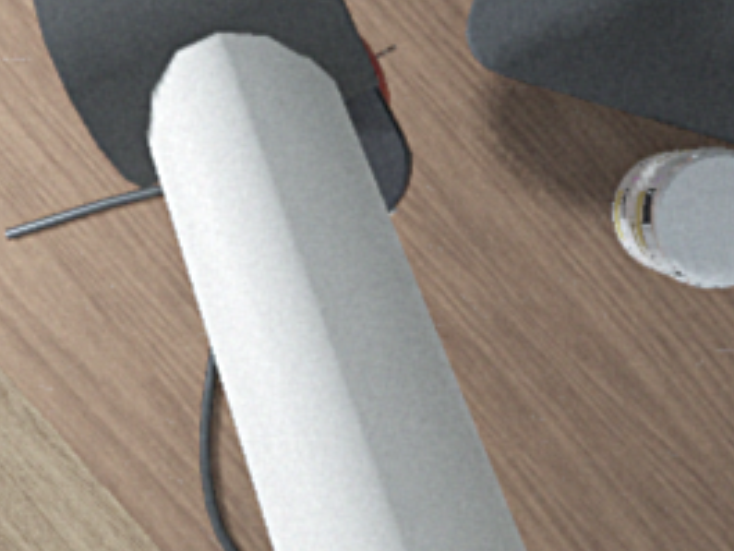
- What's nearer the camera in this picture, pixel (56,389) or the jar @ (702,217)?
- The jar @ (702,217)
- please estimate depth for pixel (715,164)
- 52.4 cm
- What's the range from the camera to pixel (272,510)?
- 23.8 cm
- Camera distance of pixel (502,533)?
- 22.9 cm
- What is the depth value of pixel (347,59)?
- 27.8 cm
